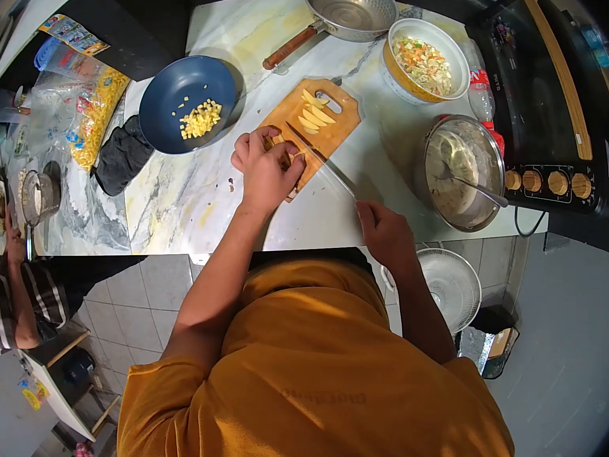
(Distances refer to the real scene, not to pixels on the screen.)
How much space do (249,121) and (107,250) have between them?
0.445 metres

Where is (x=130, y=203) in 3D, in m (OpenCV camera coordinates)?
(-0.375, -0.058, 0.428)

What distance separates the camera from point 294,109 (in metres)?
0.398

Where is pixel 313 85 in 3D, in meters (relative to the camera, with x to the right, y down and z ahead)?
(0.020, -0.265, 0.395)

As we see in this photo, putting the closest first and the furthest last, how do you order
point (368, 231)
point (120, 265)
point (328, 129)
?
point (368, 231)
point (328, 129)
point (120, 265)

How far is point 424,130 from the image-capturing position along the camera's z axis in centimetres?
43.1

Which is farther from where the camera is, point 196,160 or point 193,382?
point 196,160

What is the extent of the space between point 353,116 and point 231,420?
1.552 ft

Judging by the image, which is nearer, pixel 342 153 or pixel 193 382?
pixel 193 382

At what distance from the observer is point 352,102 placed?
404 millimetres

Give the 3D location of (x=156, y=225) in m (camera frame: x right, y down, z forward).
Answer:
(-0.305, -0.008, 0.439)

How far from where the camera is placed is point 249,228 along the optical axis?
0.358 meters

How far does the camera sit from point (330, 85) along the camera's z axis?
0.396 metres

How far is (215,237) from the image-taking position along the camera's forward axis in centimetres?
44.7

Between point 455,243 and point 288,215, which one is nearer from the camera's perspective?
point 288,215

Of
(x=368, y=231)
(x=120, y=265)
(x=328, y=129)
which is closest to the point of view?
(x=368, y=231)

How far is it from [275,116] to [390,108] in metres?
0.227

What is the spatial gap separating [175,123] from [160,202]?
0.162 meters

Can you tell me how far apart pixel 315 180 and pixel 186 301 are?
0.300m

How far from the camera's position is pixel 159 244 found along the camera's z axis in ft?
1.461

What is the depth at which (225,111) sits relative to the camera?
1.253ft

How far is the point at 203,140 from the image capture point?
0.405 metres

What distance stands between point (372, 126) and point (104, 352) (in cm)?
266.6
